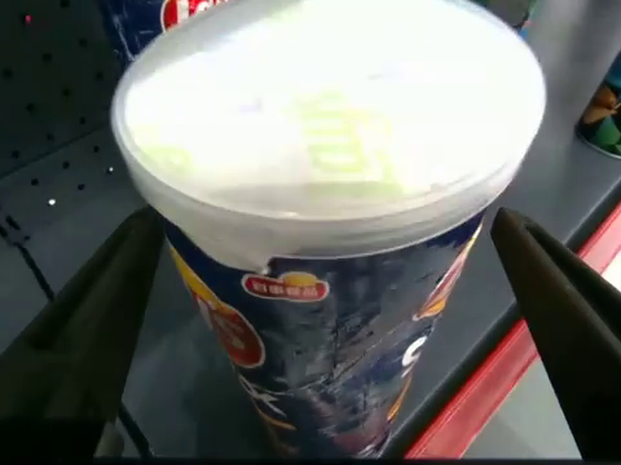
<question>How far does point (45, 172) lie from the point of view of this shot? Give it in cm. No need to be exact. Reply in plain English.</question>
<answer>The depth of point (45, 172) is 31 cm.</answer>
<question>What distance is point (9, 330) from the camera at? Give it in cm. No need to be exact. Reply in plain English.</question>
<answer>The camera is separated from point (9, 330) by 27 cm.</answer>
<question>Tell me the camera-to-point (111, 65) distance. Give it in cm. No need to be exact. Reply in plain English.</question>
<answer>From the lens, point (111, 65) is about 30 cm away.</answer>
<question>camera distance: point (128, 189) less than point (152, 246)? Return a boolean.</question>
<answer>false</answer>
